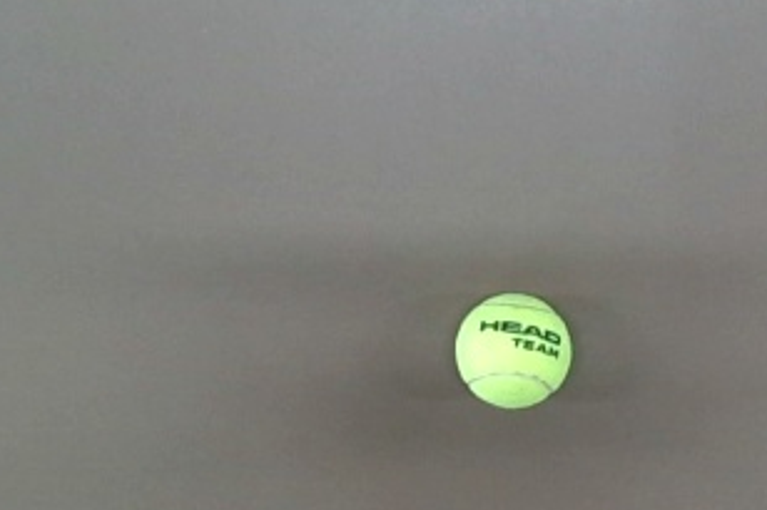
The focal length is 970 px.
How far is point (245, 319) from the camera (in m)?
0.587
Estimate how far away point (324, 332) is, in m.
0.588
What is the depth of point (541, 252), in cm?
57.8
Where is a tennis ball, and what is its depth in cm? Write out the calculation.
Position in the image: (514, 344)
Edge pixels: (456, 352), (571, 352)
Apparent size = 571 - 456 = 115 px
Physical size ≈ 6.4 cm
Depth = focal length × physical size / apparent size = 970 × 6.4 / 115 = 54.0 cm
